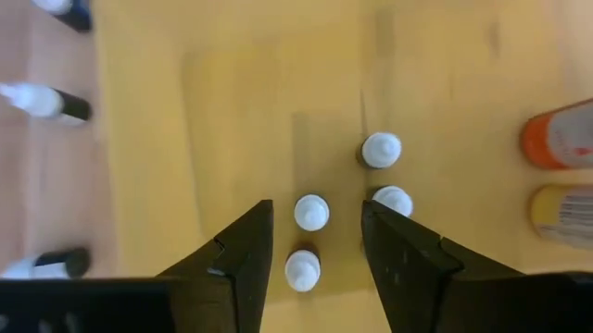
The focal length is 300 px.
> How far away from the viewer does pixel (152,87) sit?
Along the camera's viewing axis, pixel (152,87) is 0.198m out.
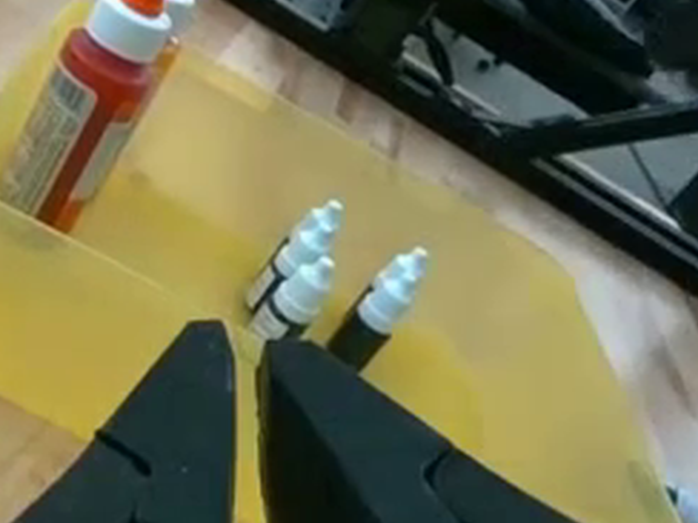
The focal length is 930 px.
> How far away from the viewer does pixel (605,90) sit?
Along the camera's viewing axis, pixel (605,90) is 1.190m out.
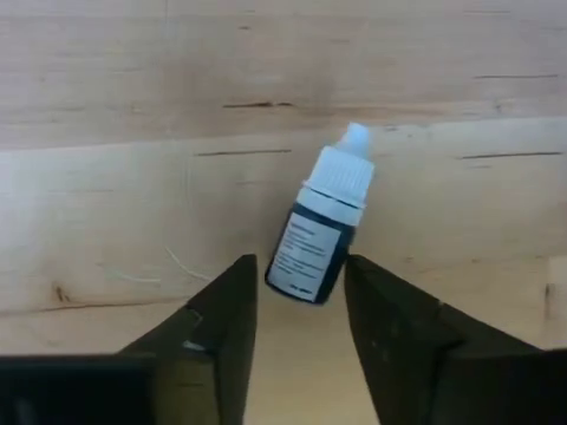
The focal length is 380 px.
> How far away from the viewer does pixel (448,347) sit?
Along the camera's viewing axis, pixel (448,347) is 0.062m out.
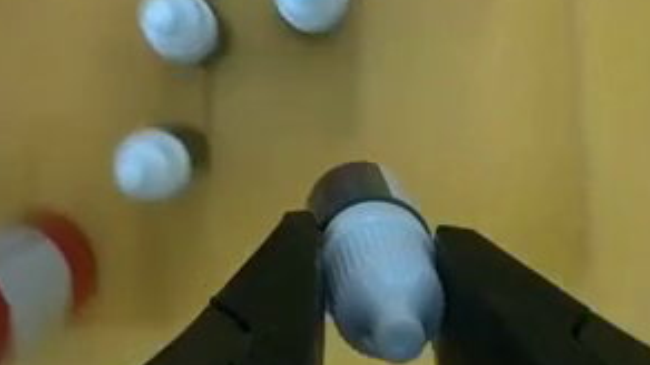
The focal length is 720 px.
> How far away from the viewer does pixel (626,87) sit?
Along the camera's viewing axis, pixel (626,87) is 0.213m out.
